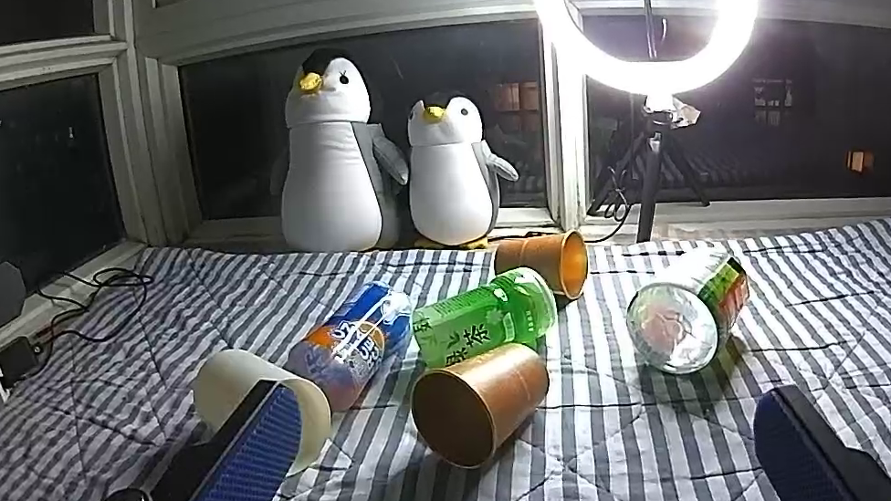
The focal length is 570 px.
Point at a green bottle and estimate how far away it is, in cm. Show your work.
Pixel: (514, 307)
Edge pixels: (420, 350), (553, 297)
Apparent size = √((553 − 420)² + (350 − 297)²) = 143 px
Physical size ≈ 12.6 cm
Distance = focal length × physical size / apparent size = 570 × 12.6 / 143 = 50.2 cm
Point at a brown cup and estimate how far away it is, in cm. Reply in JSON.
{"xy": [468, 406], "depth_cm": 36.6}
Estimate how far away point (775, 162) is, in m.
0.82
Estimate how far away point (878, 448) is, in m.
0.32
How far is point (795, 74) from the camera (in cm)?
77.6
